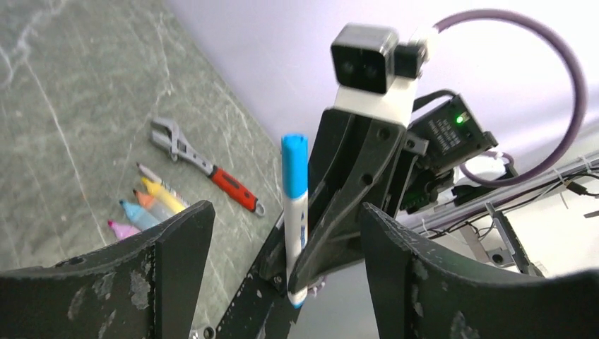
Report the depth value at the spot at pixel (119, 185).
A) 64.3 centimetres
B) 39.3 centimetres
B
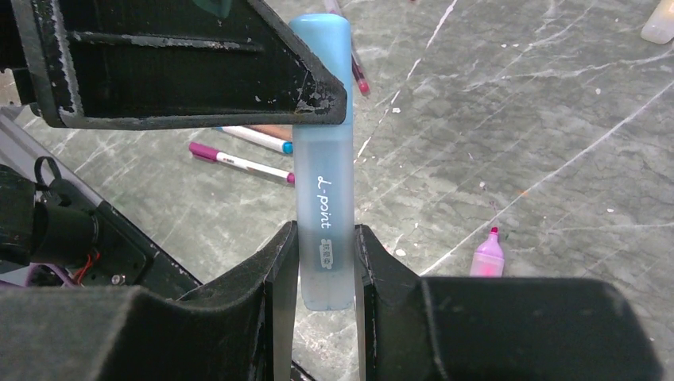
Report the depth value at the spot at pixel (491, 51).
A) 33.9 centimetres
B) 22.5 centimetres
A
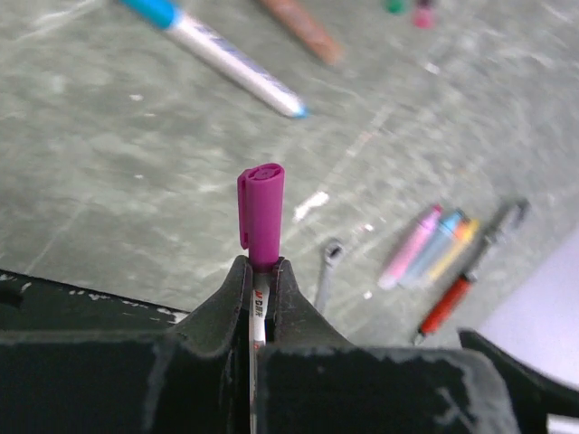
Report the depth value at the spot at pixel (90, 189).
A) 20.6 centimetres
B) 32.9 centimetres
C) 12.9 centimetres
A
